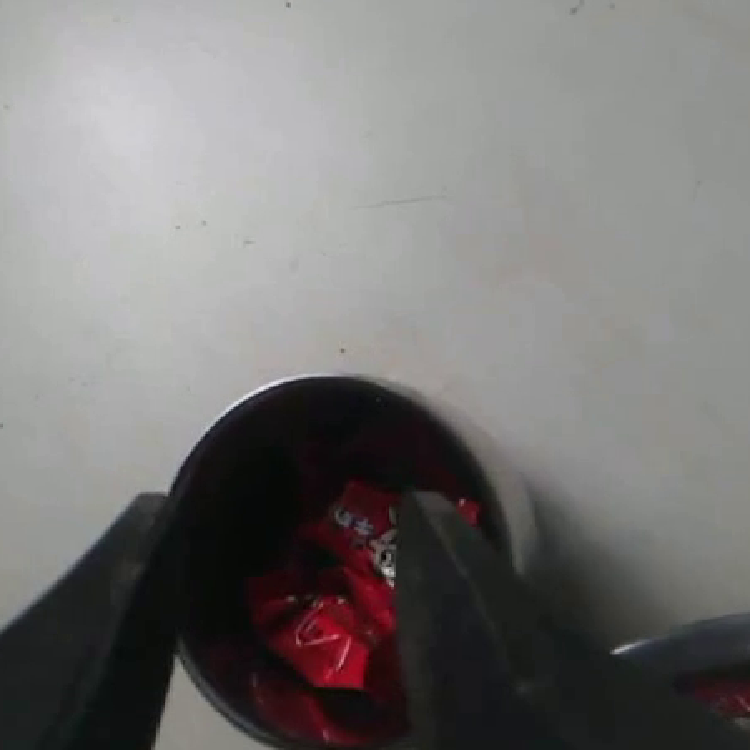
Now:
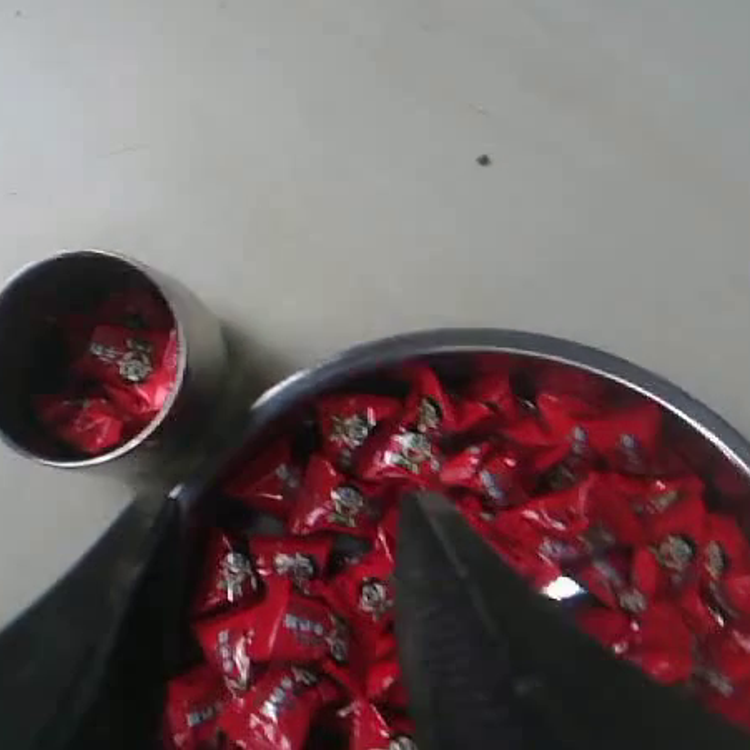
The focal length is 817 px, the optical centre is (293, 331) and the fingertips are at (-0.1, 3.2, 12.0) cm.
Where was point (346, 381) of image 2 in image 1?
out of view
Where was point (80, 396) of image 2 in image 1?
[309, 588]
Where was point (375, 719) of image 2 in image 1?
out of view
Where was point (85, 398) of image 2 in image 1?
[316, 592]
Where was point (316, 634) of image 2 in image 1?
out of view
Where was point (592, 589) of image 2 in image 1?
out of view
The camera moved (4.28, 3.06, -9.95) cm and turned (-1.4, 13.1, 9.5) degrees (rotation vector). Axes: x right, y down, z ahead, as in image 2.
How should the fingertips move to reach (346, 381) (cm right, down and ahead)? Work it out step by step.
In image 1: out of view, so can't triangulate
Depth by eye ≈ 28.0 cm
Right of the camera = (x − centre x) × depth ÷ focal length = (346 − 293) × 28.0 ÷ 817 = 1.8 cm
Down from the camera = (y − centre y) × depth ÷ focal length = (381 − 331) × 28.0 ÷ 817 = 1.7 cm
Offset = (right, down, depth) − fingertips = (1.8, 1.7, 28.0) − (-0.1, 3.2, 12.0) = (1.9, -1.5, 16.0) cm
Is that point where the fingertips would close? no
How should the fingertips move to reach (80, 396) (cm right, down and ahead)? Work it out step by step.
In image 1: (309, 588)
Lens distortion: small
Corrected for the turn = (309, 588) rotated by (1.4, -13.1, -9.5) degrees = (163, 580)
Disparity in y = 580 − 396 = 184 px
Pixels from centre = 580 − 331 = 249 px
Depth = (focal length × move down − pixels from centre × move ahead) ÷ disparity = (817 × 3.06 − 249 × (-9.95)) ÷ 184 = (2500.02 − (-2477.55)) ÷ 184 = 4977.57 ÷ 184 = 27.1 cm
Right of the camera = (x − centre x) × depth ÷ focal length = (80 − 293) × 27.1 ÷ 817 = -7.1 cm
Down from the camera = (y − centre y) × depth ÷ focal length = (396 − 331) × 27.1 ÷ 817 = 2.2 cm
Offset = (right, down, depth) − fingertips = (-7.1, 2.2, 27.1) − (-0.1, 3.2, 12.0) = (-7.0, -1.0, 15.1) cm
Is that point where the fingertips would close? no
